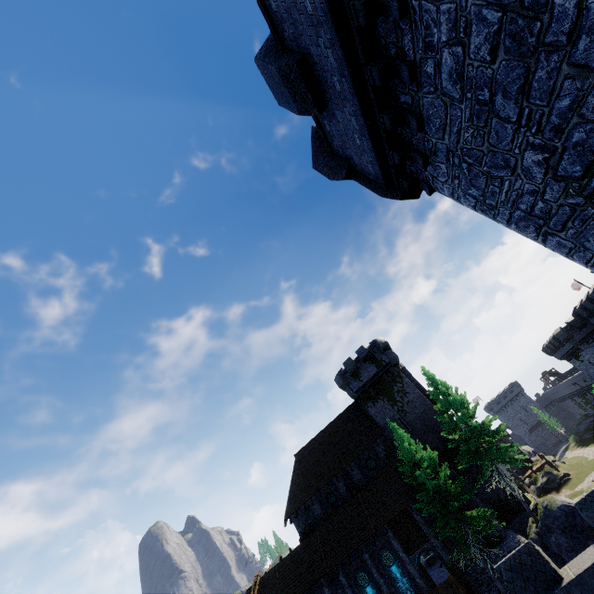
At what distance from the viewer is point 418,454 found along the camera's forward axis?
2559 cm

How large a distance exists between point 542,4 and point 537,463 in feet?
245

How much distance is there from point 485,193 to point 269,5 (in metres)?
5.95

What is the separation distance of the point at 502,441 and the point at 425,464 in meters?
49.0

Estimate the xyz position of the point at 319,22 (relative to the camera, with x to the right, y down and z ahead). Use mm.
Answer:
(413, -4982, 5395)

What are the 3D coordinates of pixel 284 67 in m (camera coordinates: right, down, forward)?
(-0.29, -5.29, 6.84)

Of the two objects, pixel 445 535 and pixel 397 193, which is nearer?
pixel 397 193

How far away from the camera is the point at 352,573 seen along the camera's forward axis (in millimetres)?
27250

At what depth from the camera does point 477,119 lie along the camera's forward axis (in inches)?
189

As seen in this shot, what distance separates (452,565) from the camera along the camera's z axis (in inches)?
946

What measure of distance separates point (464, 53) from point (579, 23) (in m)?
1.43

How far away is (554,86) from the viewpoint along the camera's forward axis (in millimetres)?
3584

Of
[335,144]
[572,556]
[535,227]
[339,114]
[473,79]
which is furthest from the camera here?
[572,556]

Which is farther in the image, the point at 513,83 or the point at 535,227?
the point at 535,227

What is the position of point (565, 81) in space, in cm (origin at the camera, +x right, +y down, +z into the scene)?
(312, -251, 345)

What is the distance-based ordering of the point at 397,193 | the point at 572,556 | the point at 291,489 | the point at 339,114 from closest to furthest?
the point at 339,114 < the point at 397,193 < the point at 572,556 < the point at 291,489

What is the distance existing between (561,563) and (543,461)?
143 ft

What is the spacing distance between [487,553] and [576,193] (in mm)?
31362

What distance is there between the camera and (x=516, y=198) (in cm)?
543

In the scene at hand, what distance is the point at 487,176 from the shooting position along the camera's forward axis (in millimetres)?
5598

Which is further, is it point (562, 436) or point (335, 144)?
point (562, 436)

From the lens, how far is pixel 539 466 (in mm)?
52500

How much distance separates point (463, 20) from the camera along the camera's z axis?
3.83 metres
